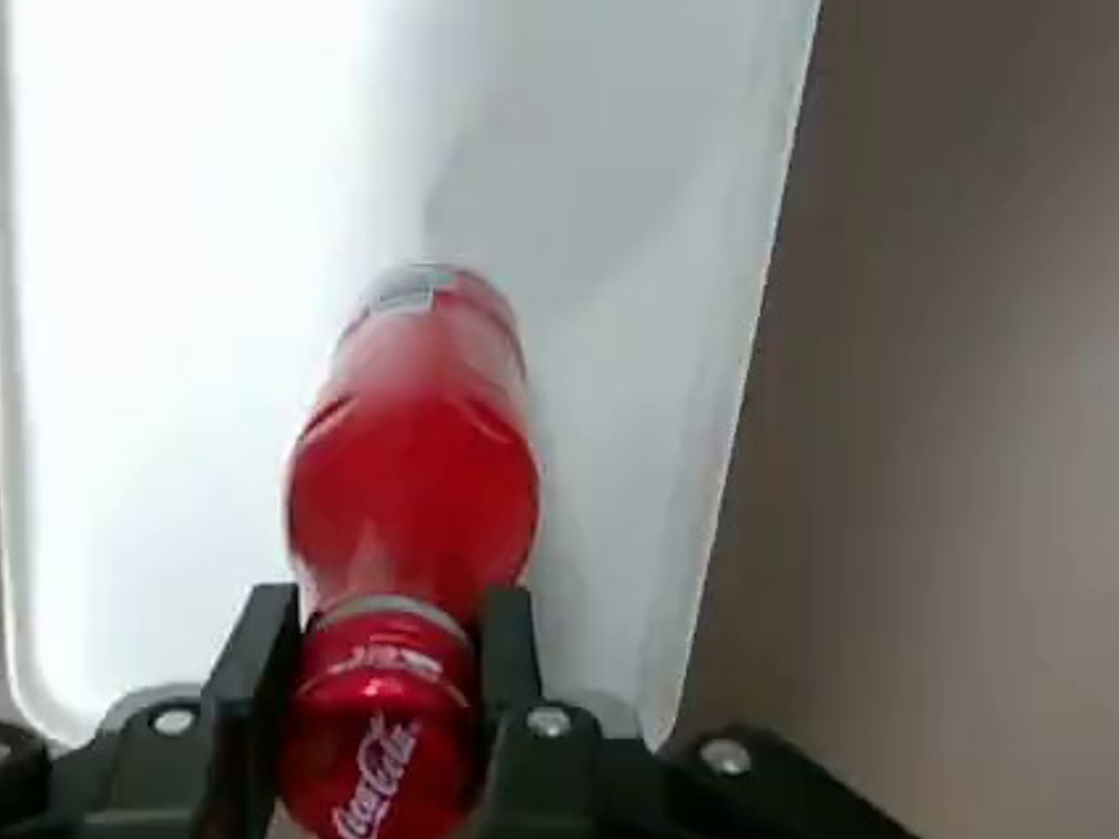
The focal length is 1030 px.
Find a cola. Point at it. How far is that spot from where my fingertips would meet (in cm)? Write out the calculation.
Where the fingertips would meet: at (393, 642), depth ≈ 15.6 cm
Cola: at (405, 455), depth ≈ 18.2 cm
Forward = object depth − fingertip depth = 18.2 − 15.6 = 2.6 cm
Right of the fingertips ≈ 0.1 cm
Down from the fingertips ≈ -2.5 cm
Distance = √(forward² + right² + down²) = √(2.6² + 0.1² + (-2.5)²) = 3.6 cm
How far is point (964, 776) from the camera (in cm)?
44.0
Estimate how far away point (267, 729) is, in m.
0.127
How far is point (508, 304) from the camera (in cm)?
35.5
